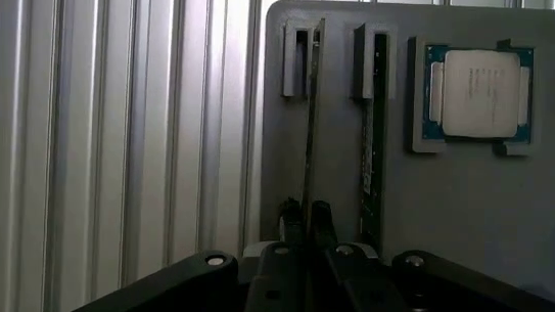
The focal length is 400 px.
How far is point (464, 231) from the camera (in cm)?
20.1
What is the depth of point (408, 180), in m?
0.200
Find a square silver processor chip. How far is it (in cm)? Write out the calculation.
Position in the image: (479, 86)
Opposite edges: (480, 50), (480, 137)
Apparent size = 137 - 50 = 87 px
True size ≈ 4.1 cm
Depth = focal length × true size / apparent size = 400 × 4.1 / 87 = 18.9 cm
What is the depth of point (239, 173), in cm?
20.8
